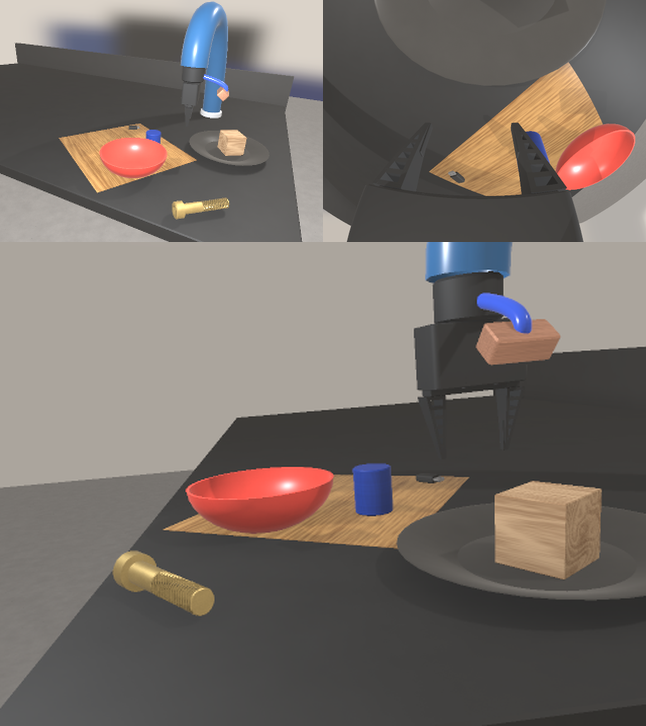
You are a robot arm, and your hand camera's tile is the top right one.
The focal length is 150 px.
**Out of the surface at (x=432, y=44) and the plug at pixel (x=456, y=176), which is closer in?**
the surface at (x=432, y=44)

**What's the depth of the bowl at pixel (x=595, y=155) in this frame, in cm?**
approx. 25.3 cm

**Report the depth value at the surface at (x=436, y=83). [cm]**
approx. 17.3 cm

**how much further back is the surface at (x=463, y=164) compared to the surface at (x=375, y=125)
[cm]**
approx. 5.5 cm

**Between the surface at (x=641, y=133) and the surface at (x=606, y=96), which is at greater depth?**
the surface at (x=641, y=133)

